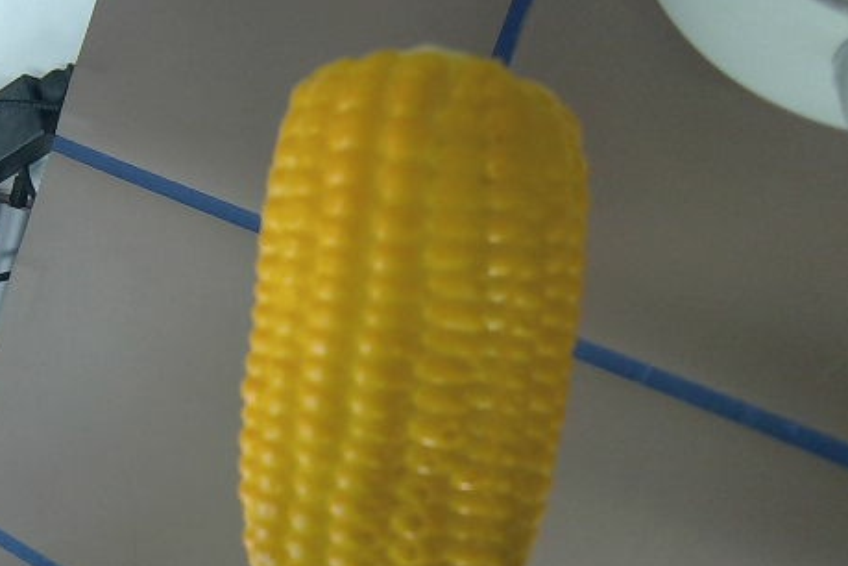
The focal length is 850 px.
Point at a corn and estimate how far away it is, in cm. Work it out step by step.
Pixel: (409, 378)
Edge pixels: (242, 393), (563, 428)
Size in pixels = √((563 − 242)² + (428 − 393)²) = 323 px
Actual size ≈ 5.2 cm
Depth = focal length × actual size / size in pixels = 850 × 5.2 / 323 = 13.7 cm
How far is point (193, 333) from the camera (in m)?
0.47
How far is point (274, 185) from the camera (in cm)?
14.0
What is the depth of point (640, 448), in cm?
38.9
